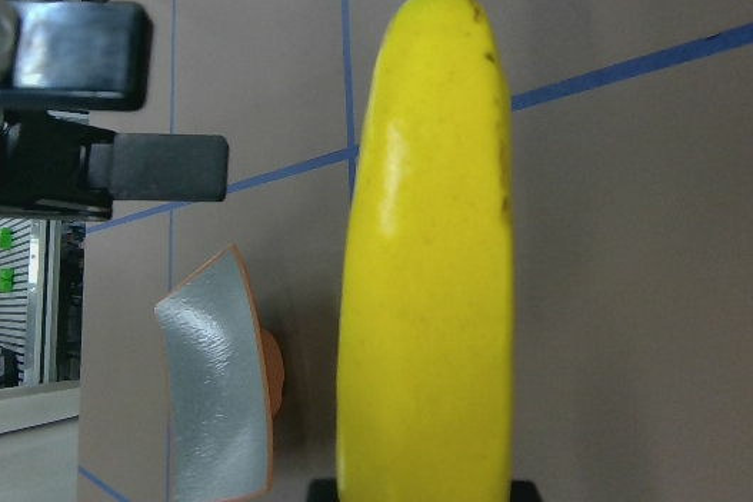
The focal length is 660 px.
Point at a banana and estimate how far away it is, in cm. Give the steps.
Location: (426, 326)
Endpoints: (347, 240), (511, 243)
Span in the image = √((511 - 347)² + (243 - 240)²) = 164 px
Physical span ≈ 3.1 cm
Distance = focal length · physical span / span in the image = 660 · 3.1 / 164 = 12.5 cm
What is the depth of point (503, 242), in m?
0.118
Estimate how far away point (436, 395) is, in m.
0.112
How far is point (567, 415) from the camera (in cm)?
38.0
